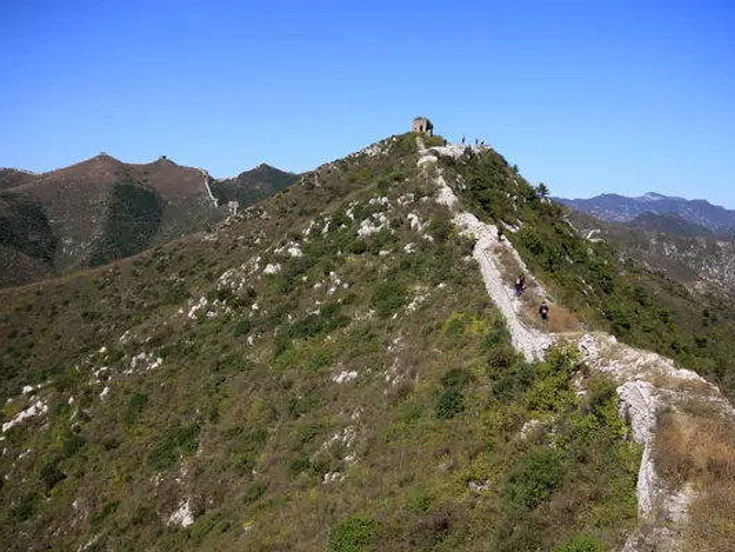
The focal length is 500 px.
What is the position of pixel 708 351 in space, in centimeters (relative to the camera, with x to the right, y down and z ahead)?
(4114, 906, 5897)

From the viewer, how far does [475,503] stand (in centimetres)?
1633

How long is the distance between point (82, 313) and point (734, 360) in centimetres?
9021

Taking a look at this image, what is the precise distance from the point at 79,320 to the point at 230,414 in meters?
41.9

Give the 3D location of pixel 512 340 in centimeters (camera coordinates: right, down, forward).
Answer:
(677, 299, 2306)

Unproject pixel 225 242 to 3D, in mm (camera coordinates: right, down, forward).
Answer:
(-19905, -4767, 70620)

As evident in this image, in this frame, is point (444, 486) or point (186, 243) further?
point (186, 243)

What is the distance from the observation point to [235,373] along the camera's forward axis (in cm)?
3892

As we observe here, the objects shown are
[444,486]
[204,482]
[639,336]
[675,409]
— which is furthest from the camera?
[639,336]

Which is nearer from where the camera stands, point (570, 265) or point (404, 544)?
point (404, 544)

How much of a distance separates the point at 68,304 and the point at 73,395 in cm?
2720

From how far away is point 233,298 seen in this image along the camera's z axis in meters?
49.2

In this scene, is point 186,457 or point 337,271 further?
point 337,271

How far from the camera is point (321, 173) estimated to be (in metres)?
79.0

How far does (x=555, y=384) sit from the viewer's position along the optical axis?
18596mm

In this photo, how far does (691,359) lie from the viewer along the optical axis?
42866mm

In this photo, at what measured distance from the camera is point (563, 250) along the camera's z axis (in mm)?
46070

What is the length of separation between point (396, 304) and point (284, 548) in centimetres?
1689

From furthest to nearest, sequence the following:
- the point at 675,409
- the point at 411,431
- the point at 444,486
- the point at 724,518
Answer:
the point at 411,431
the point at 444,486
the point at 675,409
the point at 724,518

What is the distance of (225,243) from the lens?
7012cm

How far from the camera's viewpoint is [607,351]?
1811cm

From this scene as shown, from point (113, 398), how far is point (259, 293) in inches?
610

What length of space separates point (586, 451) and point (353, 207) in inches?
1563
